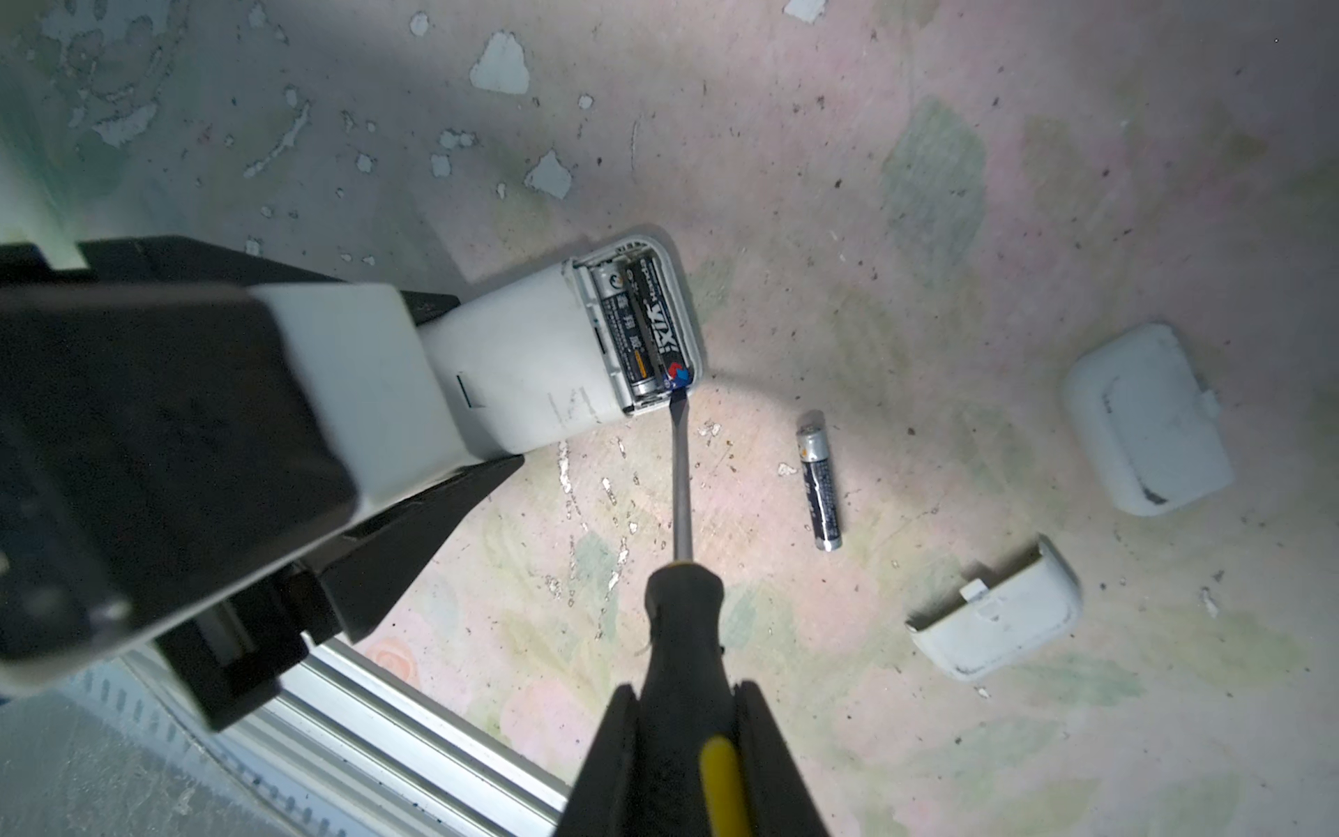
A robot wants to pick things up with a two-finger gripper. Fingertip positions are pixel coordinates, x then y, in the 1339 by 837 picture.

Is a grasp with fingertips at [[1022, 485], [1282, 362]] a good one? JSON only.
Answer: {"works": true}

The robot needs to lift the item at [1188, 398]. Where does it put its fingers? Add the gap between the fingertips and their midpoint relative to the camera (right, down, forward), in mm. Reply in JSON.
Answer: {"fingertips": [[1050, 466], [1242, 375]], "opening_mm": 57, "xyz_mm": [148, -5, 152]}

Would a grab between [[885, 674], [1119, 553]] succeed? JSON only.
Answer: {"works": true}

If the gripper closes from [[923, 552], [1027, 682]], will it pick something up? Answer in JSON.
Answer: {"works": true}

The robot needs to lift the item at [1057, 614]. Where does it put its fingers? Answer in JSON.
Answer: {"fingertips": [[946, 555], [1031, 663]]}

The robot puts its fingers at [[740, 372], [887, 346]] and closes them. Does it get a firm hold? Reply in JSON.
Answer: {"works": false, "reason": "misses"}

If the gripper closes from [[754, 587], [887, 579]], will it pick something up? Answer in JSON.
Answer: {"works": false, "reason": "misses"}

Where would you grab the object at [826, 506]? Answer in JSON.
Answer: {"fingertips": [[774, 490], [862, 478]]}

